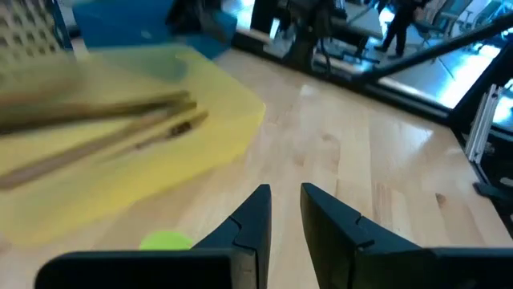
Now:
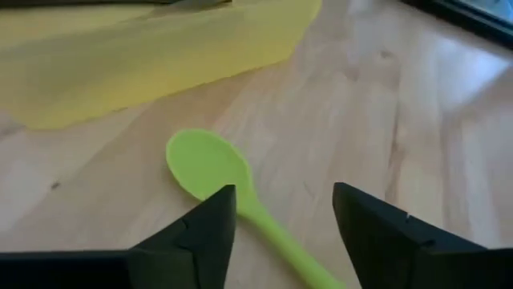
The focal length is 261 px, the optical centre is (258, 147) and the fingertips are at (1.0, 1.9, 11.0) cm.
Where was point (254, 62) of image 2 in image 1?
[212, 162]
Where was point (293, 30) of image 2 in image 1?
[244, 133]
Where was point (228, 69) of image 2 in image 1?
[191, 171]
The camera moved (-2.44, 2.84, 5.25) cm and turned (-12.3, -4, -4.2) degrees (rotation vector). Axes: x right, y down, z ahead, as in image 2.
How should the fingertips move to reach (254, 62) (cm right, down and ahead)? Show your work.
Same point in image 1: (212, 162)
Lens distortion: small
Corrected for the turn = (212, 162) rotated by (12.3, 4, 4.2) degrees = (231, 103)
Disparity in y = 103 − 62 = 41 px
Pixels from centre = 103 − 147 = -44 px
Depth = (focal length × move down − pixels from centre × move ahead) / disparity = (261 × 2.84 − (-44) × 5.25) / 41 = (741.24 − (-231)) / 41 = 972.24 / 41 = 23.7 cm
Right of the camera = (x − centre x) × depth / focal length = (254 − 258) × 23.7 / 261 = -0.4 cm
Down from the camera = (y − centre y) × depth / focal length = (62 − 147) × 23.7 / 261 = -7.7 cm
Offset = (right, down, depth) − fingertips = (-0.4, -7.7, 23.7) − (1.0, 1.9, 11.0) = (-1.4, -9.6, 12.7) cm
Is that point where the fingertips would close? no
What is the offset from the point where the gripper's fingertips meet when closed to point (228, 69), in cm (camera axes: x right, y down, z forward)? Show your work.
Same point in image 1: (191, 171)
Lens distortion: small
Corrected for the turn = (191, 171) rotated by (12.3, 4, 4.2) degrees = (210, 111)
Disparity in y = 111 − 69 = 42 px
Pixels from centre = 111 − 147 = -36 px
Depth = (focal length × move down − pixels from centre × move ahead) / disparity = (261 × 2.84 − (-36) × 5.25) / 42 = (741.24 − (-189)) / 42 = 930.24 / 42 = 22.1 cm
Right of the camera = (x − centre x) × depth / focal length = (228 − 258) × 22.1 / 261 = -2.5 cm
Down from the camera = (y − centre y) × depth / focal length = (69 − 147) × 22.1 / 261 = -6.6 cm
Offset = (right, down, depth) − fingertips = (-2.5, -6.6, 22.1) − (1.0, 1.9, 11.0) = (-3.5, -8.5, 11.1) cm
Is that point where the fingertips would close? no
